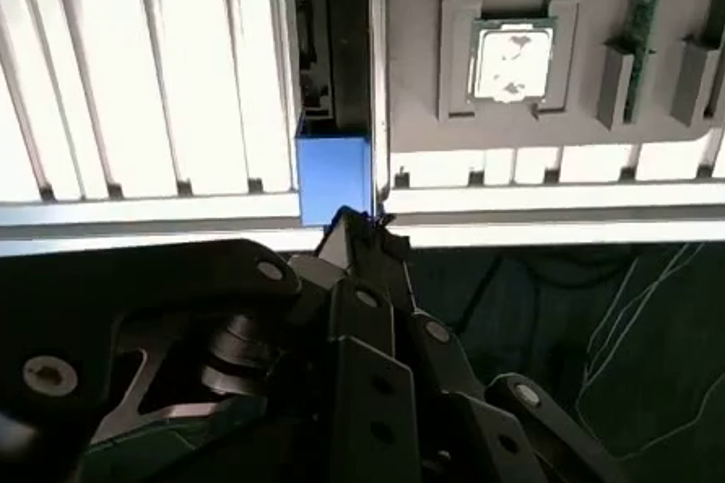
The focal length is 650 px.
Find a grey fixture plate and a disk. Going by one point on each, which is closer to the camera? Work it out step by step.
Grey fixture plate: pixel (416, 15), depth: about 29.3 cm
Disk: pixel (334, 179), depth: about 18.0 cm
Comparison: 18.0 < 29.3
Answer: disk
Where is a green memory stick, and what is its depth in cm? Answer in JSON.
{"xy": [647, 0], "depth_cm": 26.8}
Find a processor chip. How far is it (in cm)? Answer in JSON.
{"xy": [512, 62], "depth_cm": 29.1}
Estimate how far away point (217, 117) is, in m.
0.332
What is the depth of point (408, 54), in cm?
30.3
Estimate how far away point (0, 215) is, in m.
0.366
